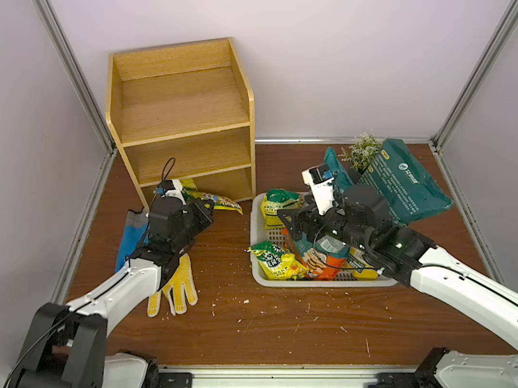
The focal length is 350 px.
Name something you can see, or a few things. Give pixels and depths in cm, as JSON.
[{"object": "artificial green plant", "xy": [361, 154], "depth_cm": 96.7}]
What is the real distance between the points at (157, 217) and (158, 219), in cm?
0.9
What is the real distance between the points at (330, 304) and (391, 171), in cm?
36.2
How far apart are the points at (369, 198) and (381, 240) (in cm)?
8.1
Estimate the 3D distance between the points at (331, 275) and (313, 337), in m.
0.15
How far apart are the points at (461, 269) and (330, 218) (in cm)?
22.4
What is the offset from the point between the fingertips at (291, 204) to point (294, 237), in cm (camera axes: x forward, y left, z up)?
-8.2, 0.2, -5.7
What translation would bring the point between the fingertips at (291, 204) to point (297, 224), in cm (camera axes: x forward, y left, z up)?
-9.8, 0.0, -2.9
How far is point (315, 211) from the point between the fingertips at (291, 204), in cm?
10.6
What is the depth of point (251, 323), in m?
0.85
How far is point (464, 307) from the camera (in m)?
0.49
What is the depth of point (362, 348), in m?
0.81
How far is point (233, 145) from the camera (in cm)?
99.0
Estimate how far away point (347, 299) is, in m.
0.88
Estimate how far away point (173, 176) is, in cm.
93.4
